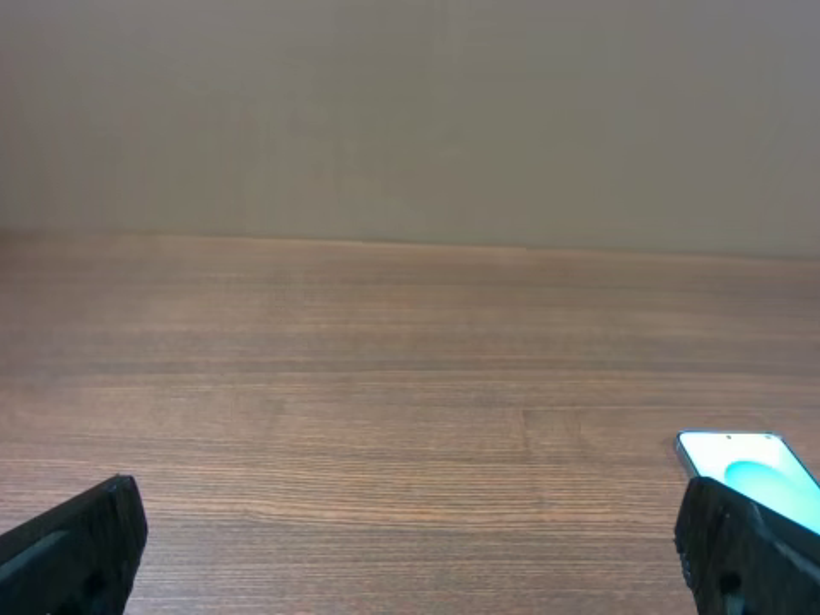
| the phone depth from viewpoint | 34.2 centimeters |
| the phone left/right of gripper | right |
